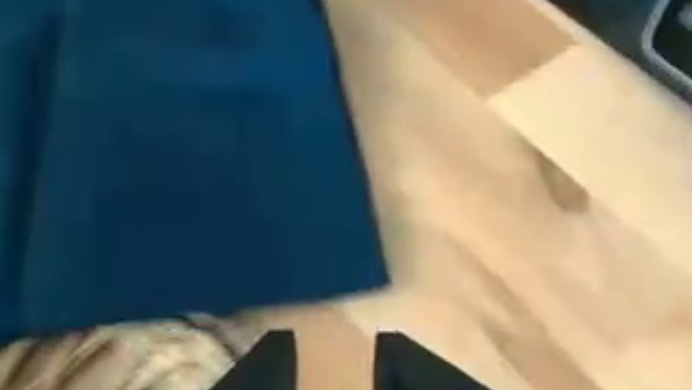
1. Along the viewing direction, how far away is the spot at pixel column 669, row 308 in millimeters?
216 mm
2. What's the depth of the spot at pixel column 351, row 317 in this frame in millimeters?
219 mm
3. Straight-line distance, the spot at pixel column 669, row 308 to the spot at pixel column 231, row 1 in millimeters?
201 mm
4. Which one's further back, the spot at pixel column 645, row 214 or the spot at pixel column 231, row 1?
the spot at pixel column 231, row 1
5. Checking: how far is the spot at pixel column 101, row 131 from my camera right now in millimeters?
261 mm
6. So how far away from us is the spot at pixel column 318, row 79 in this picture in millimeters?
270 mm
